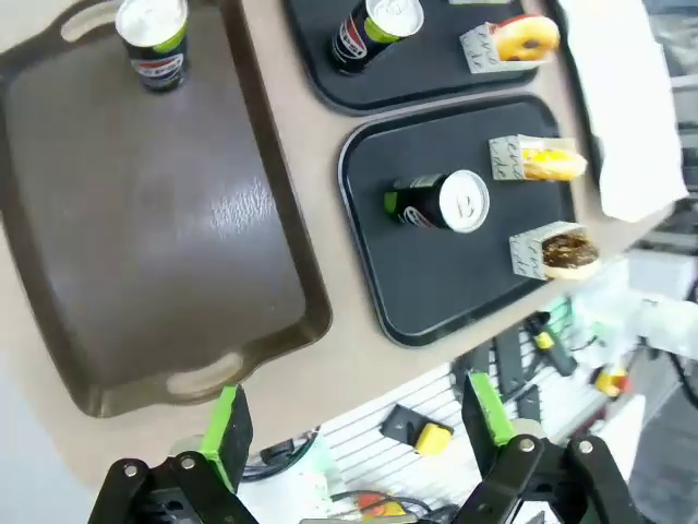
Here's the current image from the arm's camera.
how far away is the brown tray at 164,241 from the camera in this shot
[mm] 342
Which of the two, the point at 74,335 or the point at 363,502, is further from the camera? point at 363,502
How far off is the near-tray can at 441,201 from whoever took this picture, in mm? 311
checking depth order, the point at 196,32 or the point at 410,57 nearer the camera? point at 196,32
